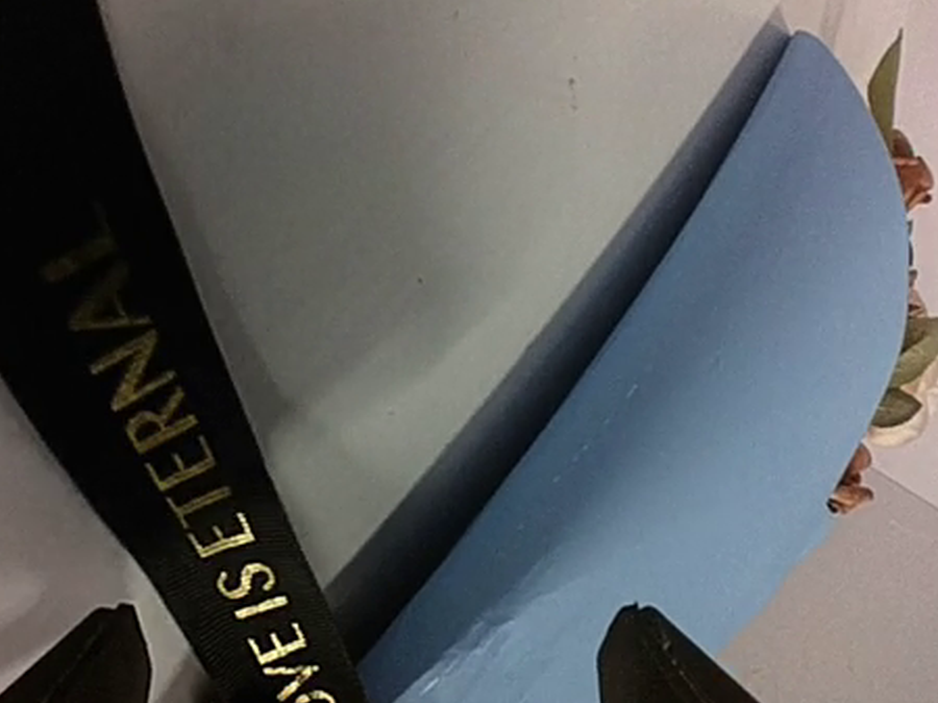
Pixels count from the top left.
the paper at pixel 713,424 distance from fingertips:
3.3 inches
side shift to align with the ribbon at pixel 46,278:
left by 1.4 inches
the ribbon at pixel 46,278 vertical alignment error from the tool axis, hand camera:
up by 2.3 inches
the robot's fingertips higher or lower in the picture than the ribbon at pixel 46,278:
lower
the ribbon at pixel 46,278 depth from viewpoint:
2.8 inches
